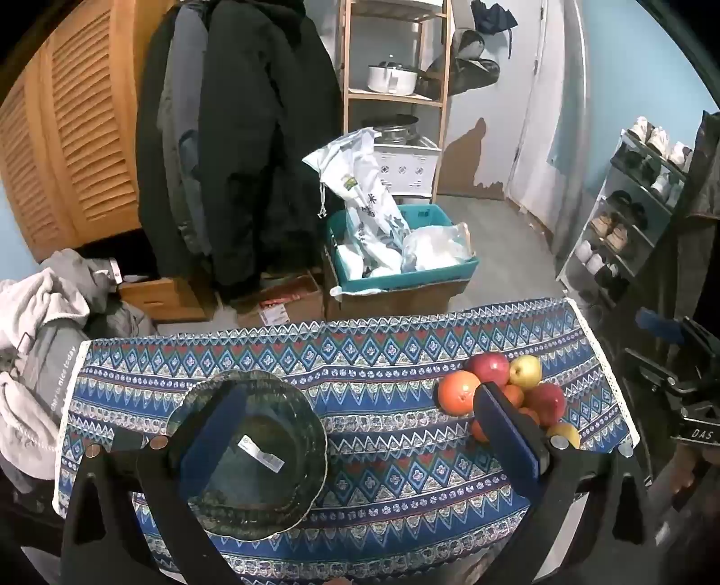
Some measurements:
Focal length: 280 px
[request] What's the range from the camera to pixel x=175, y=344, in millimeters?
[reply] 416
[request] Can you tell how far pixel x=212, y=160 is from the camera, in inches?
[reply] 16.5
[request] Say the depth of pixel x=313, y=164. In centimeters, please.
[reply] 48.7
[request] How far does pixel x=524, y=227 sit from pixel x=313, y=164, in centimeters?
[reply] 157.1
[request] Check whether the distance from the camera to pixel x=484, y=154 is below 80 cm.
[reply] no
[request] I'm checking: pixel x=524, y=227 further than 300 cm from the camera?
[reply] no
